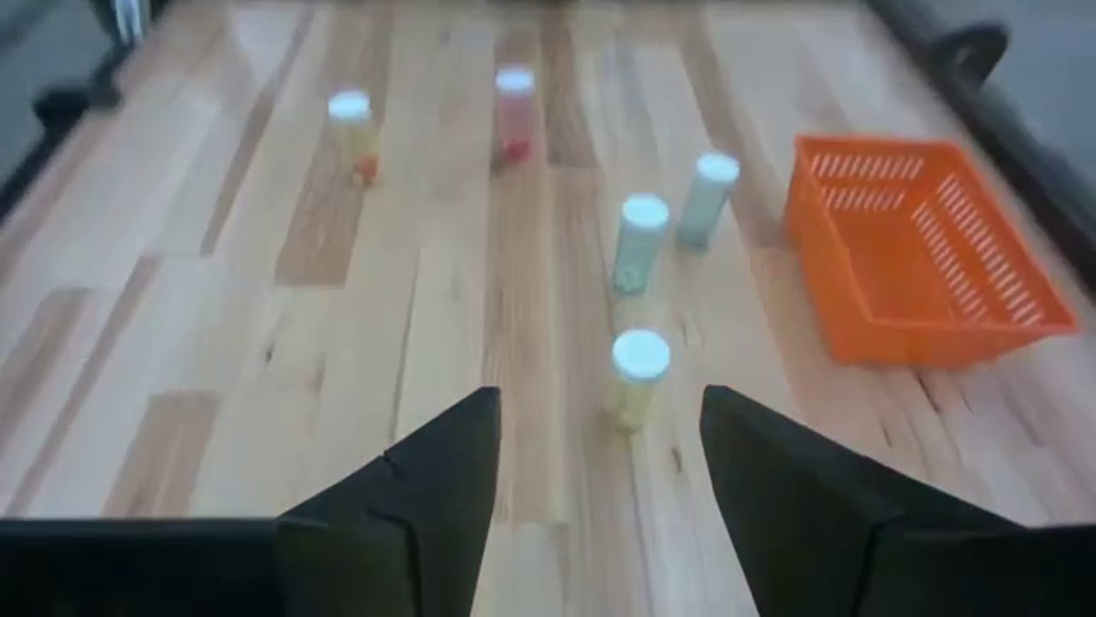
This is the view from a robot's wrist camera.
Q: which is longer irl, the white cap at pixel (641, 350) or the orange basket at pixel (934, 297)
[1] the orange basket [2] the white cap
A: 1
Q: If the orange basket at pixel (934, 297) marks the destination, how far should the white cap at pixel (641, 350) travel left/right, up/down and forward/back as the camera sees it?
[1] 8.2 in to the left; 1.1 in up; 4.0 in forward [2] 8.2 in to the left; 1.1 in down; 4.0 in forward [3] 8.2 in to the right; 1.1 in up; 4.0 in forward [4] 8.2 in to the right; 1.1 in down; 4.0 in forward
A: 3
